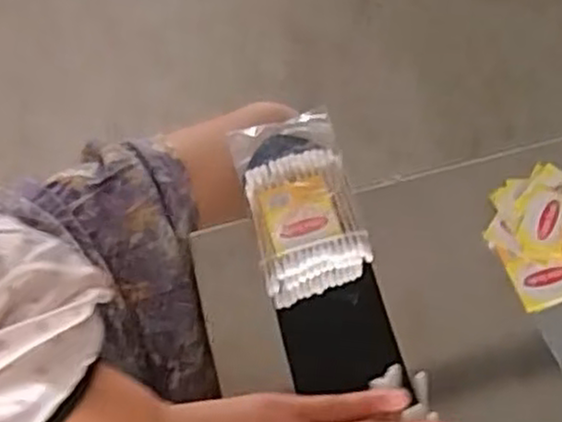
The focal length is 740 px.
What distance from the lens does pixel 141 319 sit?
1.457ft

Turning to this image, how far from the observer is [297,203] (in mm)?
437

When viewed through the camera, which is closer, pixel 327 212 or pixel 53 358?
pixel 53 358

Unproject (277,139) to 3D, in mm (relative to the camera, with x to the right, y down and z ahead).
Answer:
(-2, -44, 462)

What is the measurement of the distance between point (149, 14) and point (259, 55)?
0.224 metres

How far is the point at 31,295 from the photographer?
317 mm

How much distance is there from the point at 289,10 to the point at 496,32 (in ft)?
1.101

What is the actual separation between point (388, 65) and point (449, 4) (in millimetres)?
137

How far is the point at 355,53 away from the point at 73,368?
95.7cm

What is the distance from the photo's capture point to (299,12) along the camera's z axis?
1.208 metres

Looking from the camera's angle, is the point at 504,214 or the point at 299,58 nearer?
the point at 504,214

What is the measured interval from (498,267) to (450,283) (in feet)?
0.097

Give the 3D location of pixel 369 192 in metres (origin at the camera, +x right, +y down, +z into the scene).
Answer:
(0.054, -0.011, 0.452)

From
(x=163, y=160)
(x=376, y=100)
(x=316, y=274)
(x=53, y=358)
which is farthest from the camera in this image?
(x=376, y=100)

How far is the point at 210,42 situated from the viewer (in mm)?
1244

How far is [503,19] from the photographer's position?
3.759ft

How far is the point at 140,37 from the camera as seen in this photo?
1.296m

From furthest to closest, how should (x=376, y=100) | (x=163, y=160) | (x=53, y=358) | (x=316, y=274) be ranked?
1. (x=376, y=100)
2. (x=163, y=160)
3. (x=316, y=274)
4. (x=53, y=358)

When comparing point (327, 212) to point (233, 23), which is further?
point (233, 23)

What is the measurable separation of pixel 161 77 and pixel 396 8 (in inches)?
16.01

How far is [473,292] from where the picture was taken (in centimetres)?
42.3

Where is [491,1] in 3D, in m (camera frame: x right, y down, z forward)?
(0.330, -0.329, 1.148)

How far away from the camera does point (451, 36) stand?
3.807 ft
